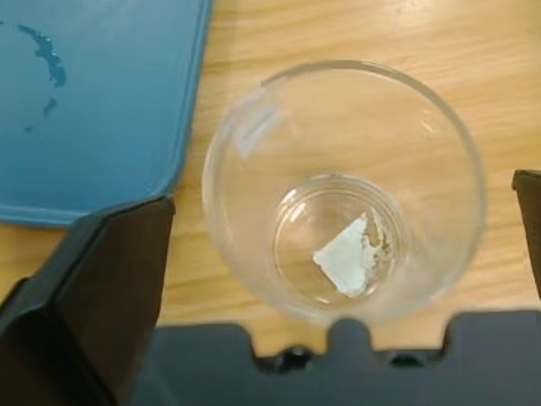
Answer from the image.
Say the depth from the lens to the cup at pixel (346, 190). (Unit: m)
0.196 metres
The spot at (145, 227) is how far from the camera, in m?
0.110 metres
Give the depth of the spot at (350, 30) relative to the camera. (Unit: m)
0.222 metres
